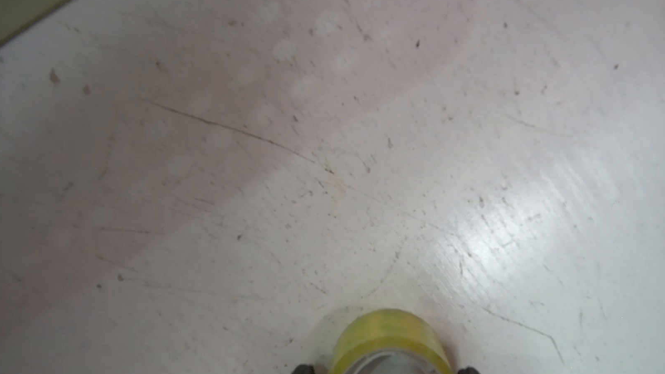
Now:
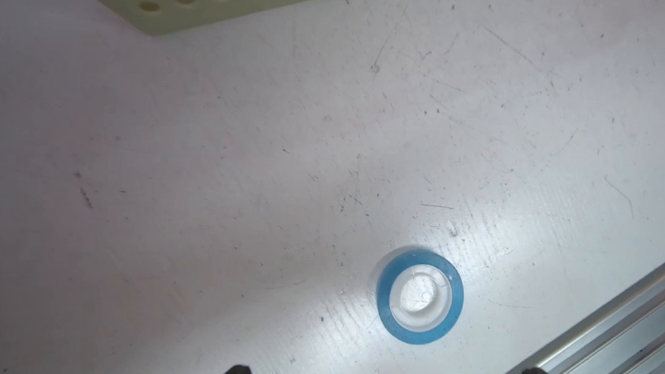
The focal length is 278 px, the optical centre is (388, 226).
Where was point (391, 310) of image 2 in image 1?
out of view
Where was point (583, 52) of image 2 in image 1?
[381, 89]
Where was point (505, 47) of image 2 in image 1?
[212, 130]
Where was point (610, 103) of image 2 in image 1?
[467, 171]
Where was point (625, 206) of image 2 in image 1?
[543, 349]
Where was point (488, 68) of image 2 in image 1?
[191, 179]
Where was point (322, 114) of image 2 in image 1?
out of view
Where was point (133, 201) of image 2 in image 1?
out of view
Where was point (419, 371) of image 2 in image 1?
out of view
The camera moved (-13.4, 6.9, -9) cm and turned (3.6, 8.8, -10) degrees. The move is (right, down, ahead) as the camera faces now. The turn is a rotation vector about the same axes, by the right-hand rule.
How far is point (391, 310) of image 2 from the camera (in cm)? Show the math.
In image 1: out of view, so can't triangulate
Depth ≈ 16.7 cm
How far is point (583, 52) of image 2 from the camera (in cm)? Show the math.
In image 1: (381, 89)
Lens distortion: small, but non-square pixels can throw off triangulation
Depth ≈ 17.9 cm
